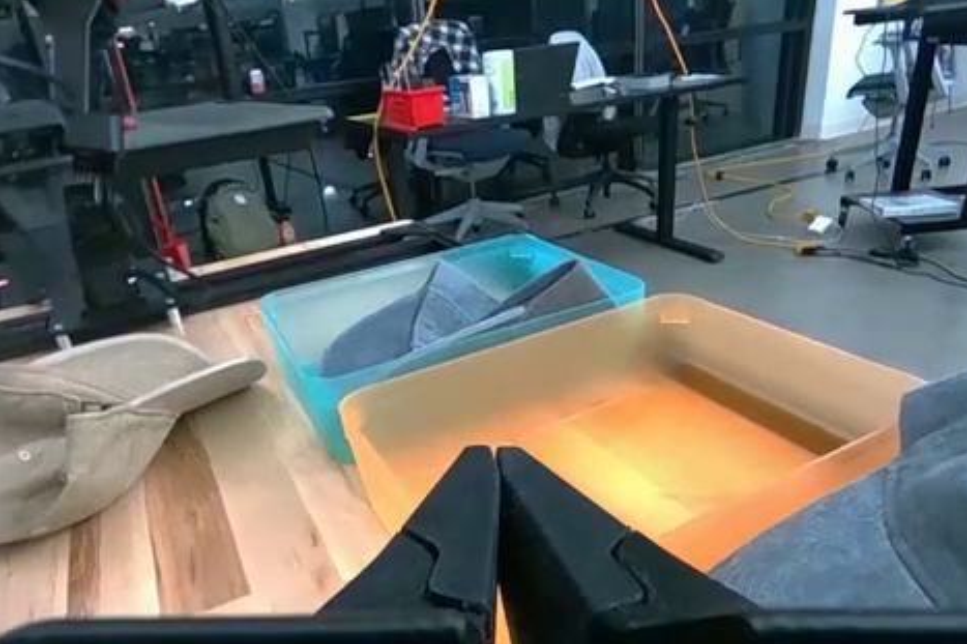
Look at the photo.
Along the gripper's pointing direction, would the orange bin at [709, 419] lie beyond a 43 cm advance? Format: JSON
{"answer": false}
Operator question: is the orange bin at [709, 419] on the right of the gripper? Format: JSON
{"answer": true}
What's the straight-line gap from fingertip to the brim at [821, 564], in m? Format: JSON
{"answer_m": 0.199}
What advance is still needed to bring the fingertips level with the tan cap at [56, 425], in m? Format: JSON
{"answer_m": 0.295}
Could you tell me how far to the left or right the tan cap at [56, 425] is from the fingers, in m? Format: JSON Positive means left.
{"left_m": 0.260}
